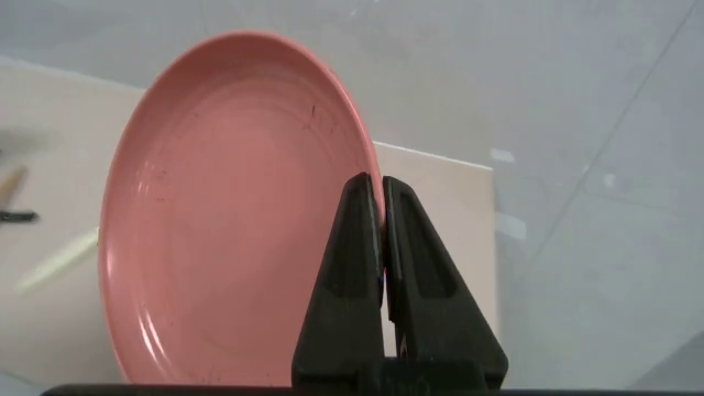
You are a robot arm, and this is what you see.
need distance point [168, 355] to point [249, 75]
Answer in inches.
Answer:
5.2 inches
How much farther from the viewer is point [504, 197] than point [406, 75], in inches?
Answer:
4.0 inches
Is point [168, 355] more remote from the camera than point [503, 303]? (yes/no)
Answer:
no
Find the depth of point [249, 75]. Answer in inches.
Answer:
6.2 inches
